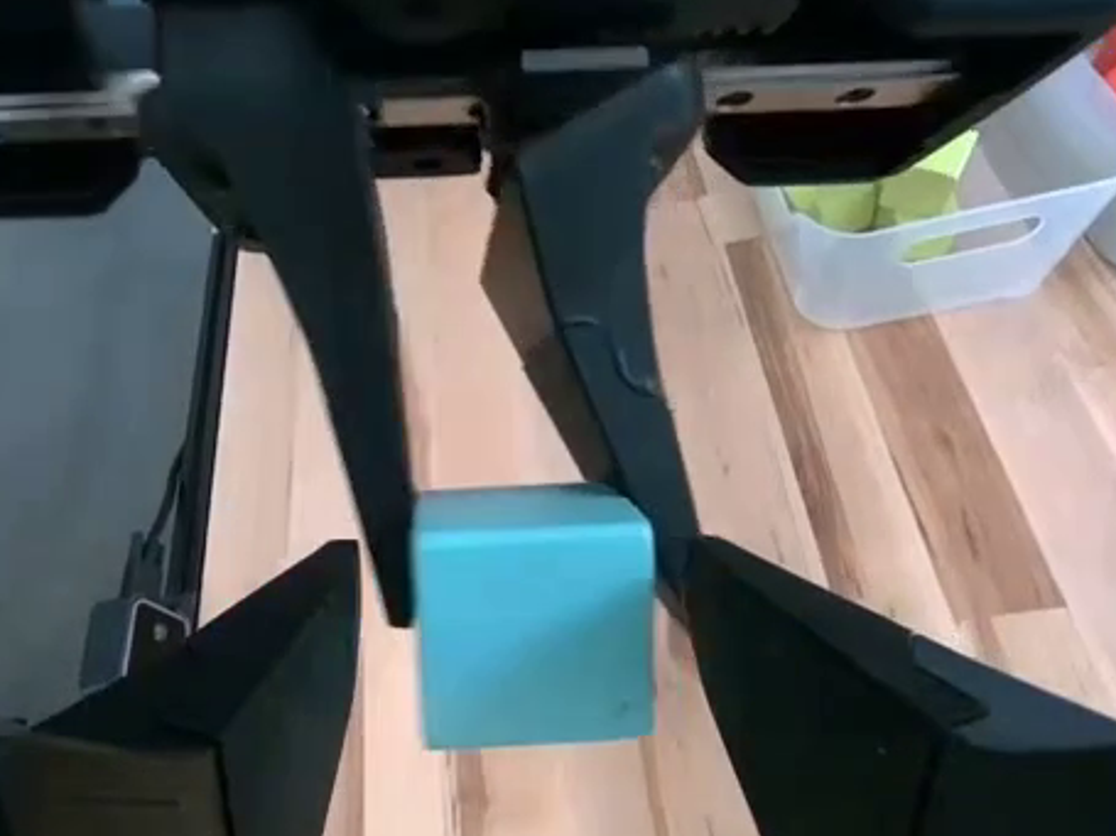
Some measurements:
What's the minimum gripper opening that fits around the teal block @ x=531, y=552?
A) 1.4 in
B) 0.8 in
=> A)
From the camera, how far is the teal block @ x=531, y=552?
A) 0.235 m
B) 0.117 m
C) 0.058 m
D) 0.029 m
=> B)
